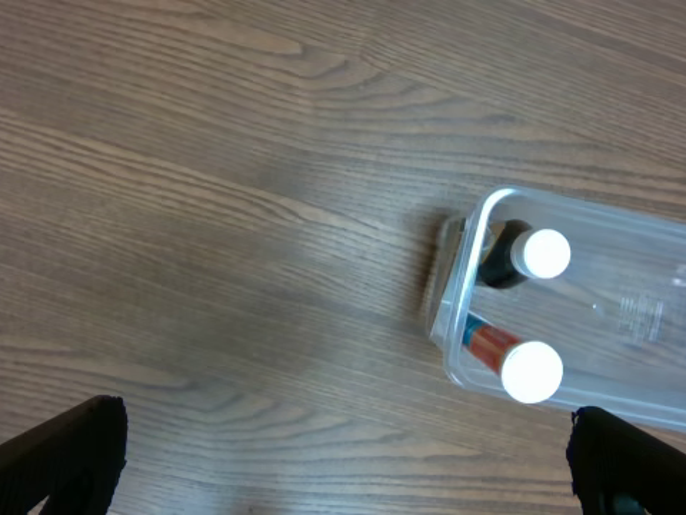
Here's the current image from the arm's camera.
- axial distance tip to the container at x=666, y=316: 10.7 inches
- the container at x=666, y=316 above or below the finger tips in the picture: above
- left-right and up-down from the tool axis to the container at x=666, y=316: 11.1 inches right / 6.0 inches down
